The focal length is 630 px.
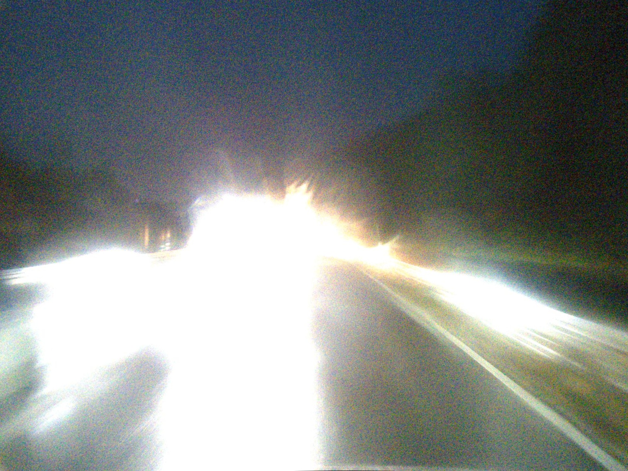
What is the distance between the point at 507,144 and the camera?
2479cm

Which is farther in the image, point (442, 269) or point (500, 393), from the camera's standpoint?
point (442, 269)

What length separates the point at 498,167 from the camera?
2607 cm

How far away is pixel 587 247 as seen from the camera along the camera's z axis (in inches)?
548

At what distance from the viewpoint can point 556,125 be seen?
2513cm

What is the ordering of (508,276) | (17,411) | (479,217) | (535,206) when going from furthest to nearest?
(479,217), (535,206), (508,276), (17,411)

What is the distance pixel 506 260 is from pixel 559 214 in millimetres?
2826

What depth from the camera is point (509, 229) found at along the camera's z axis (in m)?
21.1

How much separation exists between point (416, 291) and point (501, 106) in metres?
15.5

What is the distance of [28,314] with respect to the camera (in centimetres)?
550

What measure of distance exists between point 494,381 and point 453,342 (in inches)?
93.7

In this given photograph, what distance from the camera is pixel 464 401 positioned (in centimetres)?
616

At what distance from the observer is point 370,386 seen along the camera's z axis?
21.7ft

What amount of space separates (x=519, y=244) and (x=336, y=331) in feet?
33.3

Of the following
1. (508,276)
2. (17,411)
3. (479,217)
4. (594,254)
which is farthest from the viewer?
(479,217)

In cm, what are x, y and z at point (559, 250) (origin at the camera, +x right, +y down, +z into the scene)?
(588, 34, 1488)

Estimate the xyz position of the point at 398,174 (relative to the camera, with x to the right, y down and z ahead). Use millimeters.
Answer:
(9428, -6458, 69653)

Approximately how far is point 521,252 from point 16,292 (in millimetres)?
14570

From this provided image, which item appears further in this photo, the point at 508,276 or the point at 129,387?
the point at 508,276

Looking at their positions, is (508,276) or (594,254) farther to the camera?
(508,276)

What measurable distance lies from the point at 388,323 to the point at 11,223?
807 cm

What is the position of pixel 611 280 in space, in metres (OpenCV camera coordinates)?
(5.32, 0.77, 11.10)

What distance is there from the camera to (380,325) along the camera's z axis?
424 inches
